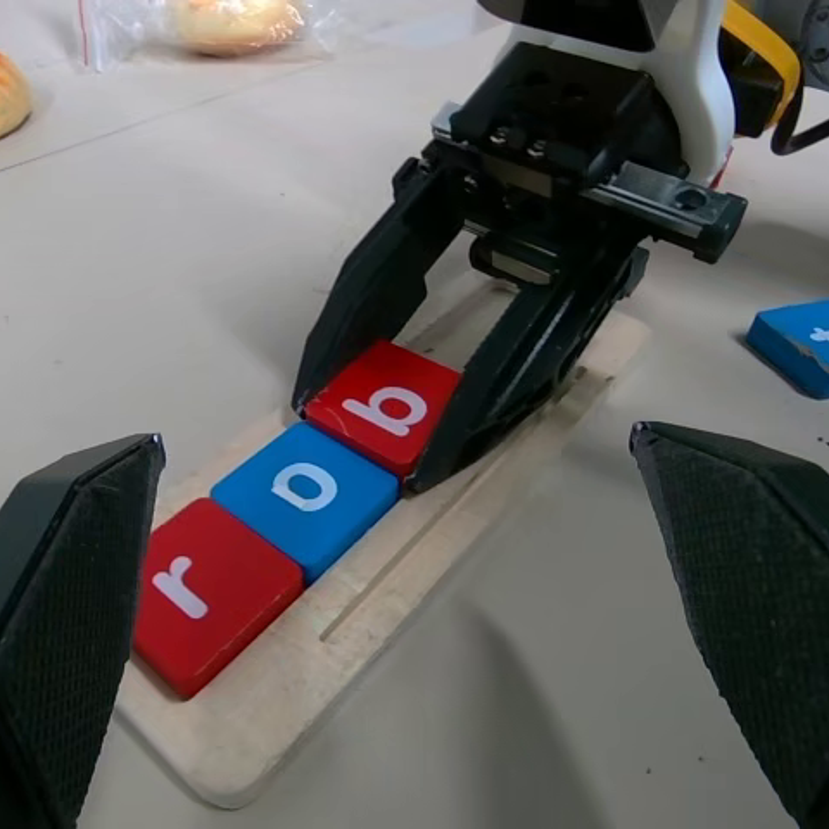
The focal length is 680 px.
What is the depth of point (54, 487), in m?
0.076
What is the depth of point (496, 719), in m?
0.116
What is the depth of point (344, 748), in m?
0.112
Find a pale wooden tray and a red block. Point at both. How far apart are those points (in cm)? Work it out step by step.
Pale wooden tray: at (227, 738), depth ≈ 11.0 cm
Red block: at (215, 586), depth ≈ 12.6 cm
Difference across the image ≈ 2.2 cm
Depth difference = 12.6 - 11.0 = 1.6 cm
Total distance = sqrt(difference across the image^2 + depth difference^2) = sqrt(2.2^2 + 1.6^2) = 2.7 cm
